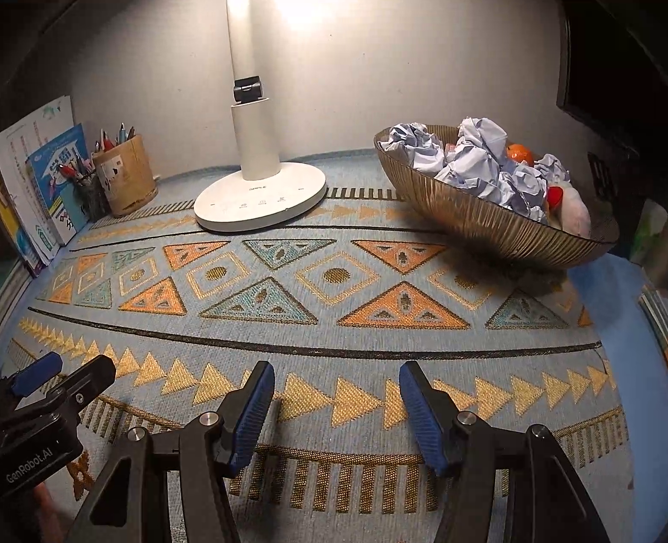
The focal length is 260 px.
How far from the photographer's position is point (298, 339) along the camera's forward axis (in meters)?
0.154

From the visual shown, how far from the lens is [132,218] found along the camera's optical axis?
315 millimetres

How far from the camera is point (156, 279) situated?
0.204 m

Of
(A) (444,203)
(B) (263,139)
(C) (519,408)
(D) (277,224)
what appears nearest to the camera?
(C) (519,408)

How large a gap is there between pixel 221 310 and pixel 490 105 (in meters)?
0.410

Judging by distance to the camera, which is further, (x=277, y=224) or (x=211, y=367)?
(x=277, y=224)

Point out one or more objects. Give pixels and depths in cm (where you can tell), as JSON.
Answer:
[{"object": "ribbed golden bowl", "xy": [481, 218], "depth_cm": 14.2}, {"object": "pale plush toy", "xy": [575, 209]}]

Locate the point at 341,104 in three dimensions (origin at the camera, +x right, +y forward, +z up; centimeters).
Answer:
(0.9, 30.4, 22.7)

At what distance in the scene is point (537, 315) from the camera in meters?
0.155

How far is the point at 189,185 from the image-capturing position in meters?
0.368

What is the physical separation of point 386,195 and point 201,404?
0.271 meters

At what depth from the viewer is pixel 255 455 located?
10.2cm

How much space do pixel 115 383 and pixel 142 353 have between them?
0.033 meters

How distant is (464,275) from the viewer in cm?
19.0

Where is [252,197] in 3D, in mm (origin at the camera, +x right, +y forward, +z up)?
(-87, 267, 81)

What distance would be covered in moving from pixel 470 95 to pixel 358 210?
24.3cm

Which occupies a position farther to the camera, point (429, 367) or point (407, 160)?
point (407, 160)

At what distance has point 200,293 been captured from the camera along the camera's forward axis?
0.615ft
